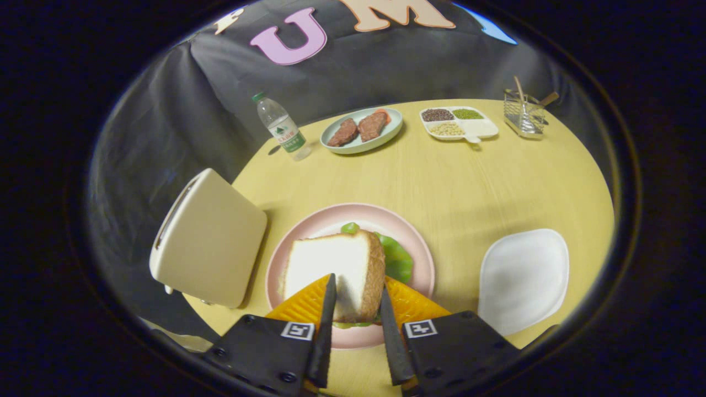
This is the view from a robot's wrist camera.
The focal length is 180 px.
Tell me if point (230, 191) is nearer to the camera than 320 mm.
Yes.
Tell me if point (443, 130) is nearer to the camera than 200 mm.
No.
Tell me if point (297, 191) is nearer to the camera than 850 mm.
Yes.
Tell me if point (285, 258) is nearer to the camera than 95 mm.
No.
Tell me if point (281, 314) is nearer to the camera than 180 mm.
Yes.
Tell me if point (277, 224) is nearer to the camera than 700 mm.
Yes.
